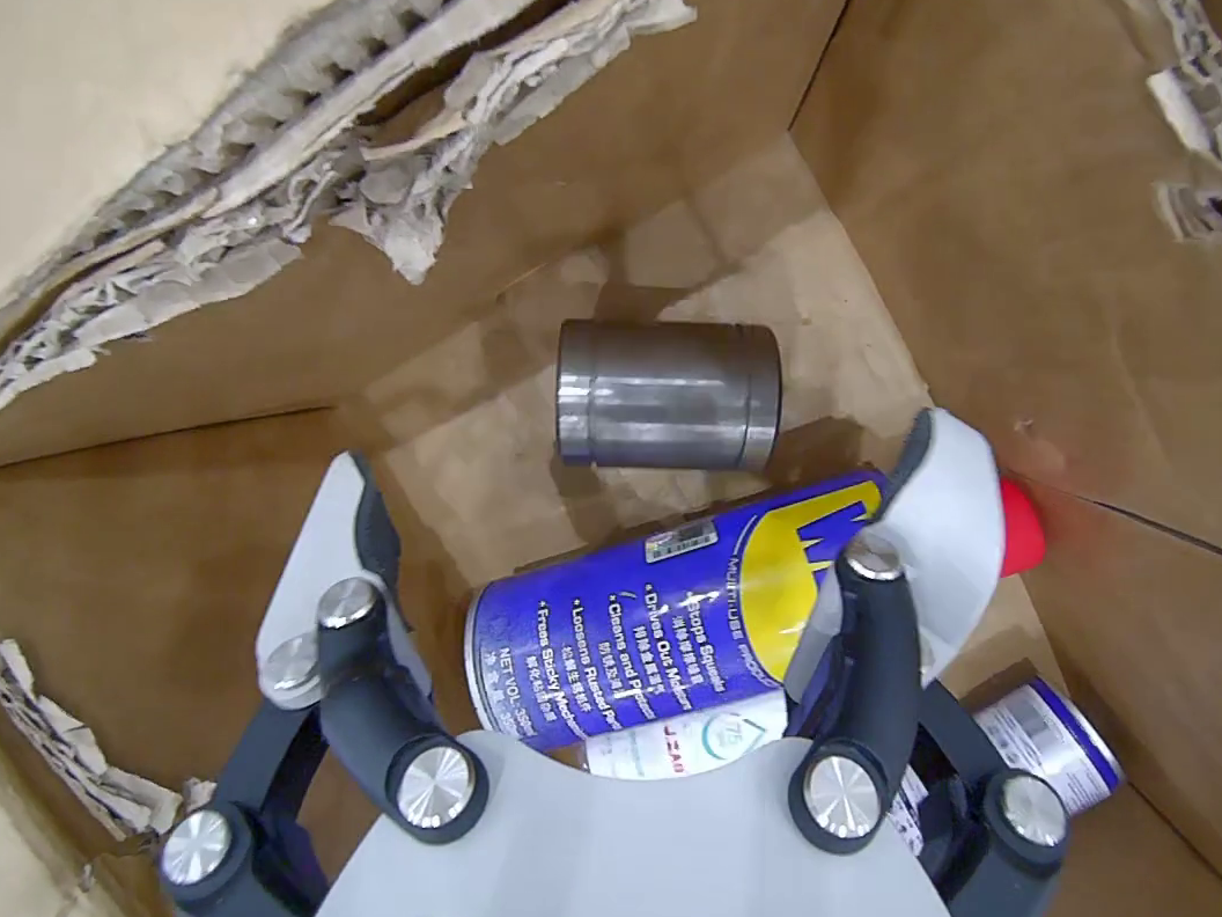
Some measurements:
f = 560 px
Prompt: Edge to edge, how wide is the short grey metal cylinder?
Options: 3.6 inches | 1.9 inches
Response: 1.9 inches

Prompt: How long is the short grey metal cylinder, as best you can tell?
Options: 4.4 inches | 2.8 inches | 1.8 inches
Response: 2.8 inches

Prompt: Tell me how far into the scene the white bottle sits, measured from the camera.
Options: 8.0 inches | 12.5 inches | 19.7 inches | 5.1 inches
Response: 8.0 inches

